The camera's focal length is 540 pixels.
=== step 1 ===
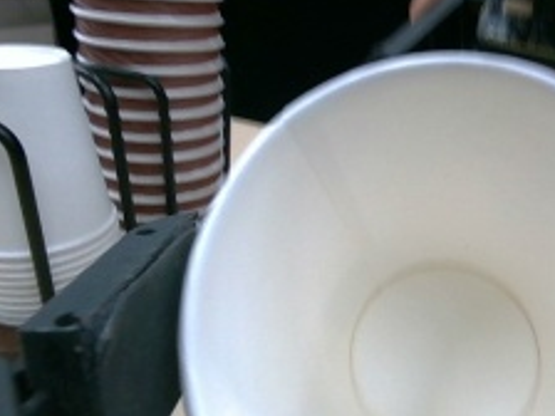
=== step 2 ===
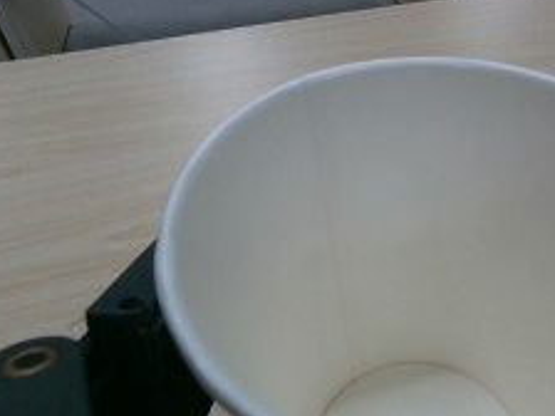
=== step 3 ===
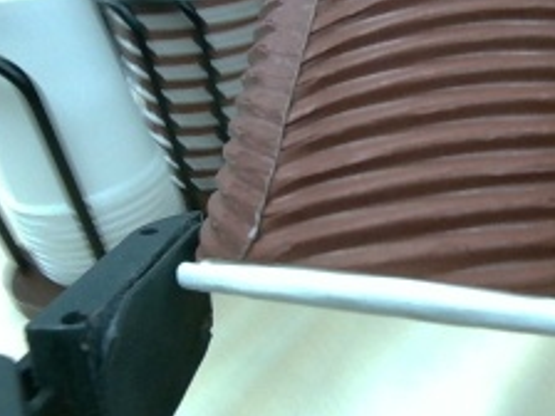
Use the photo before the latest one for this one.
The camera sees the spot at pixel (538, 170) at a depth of 3.5 inches.
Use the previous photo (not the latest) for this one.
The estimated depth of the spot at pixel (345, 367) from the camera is 5.6 inches.
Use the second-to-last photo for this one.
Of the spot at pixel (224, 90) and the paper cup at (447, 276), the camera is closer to the paper cup at (447, 276).
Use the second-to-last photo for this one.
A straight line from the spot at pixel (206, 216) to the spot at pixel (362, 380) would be 3.5 inches long.
